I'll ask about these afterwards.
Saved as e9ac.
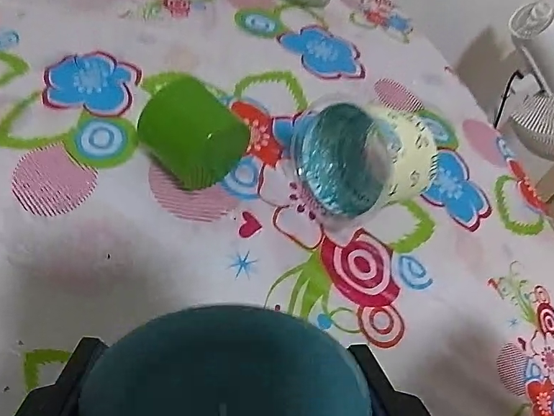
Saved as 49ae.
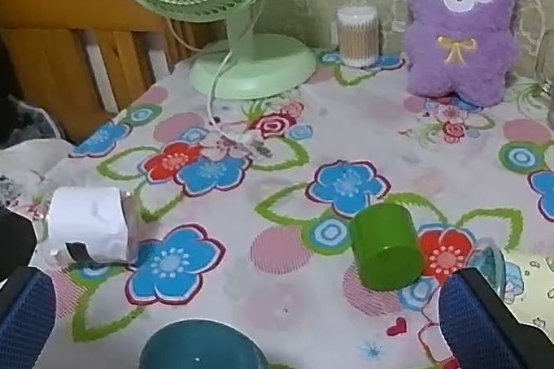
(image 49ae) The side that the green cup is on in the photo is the right.
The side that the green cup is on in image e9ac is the left.
